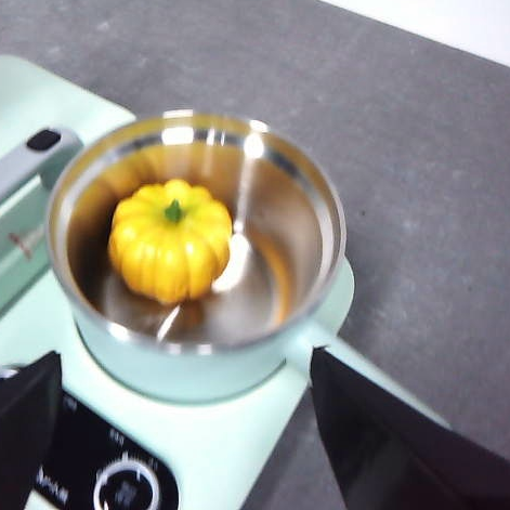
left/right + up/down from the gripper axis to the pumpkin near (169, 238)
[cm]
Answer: Left by 0.9 centimetres and down by 2.7 centimetres
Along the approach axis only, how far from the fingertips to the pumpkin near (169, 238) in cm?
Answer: 16.8 centimetres
